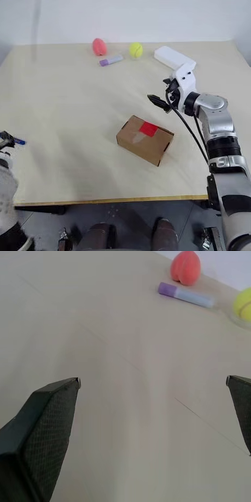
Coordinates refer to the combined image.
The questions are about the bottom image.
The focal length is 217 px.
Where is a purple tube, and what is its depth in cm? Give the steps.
Pixel: (186, 294)
Opposite edges: (158, 287), (214, 304)
Size in pixels = sqrt((214 - 158)^2 + (304 - 287)^2) = 59 px
True size: about 11.6 cm
Depth = focal length * true size / size in pixels = 217 * 11.6 / 59 = 42.7 cm
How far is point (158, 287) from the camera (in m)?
0.42
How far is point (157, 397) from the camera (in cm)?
23.8
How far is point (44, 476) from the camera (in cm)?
6.6
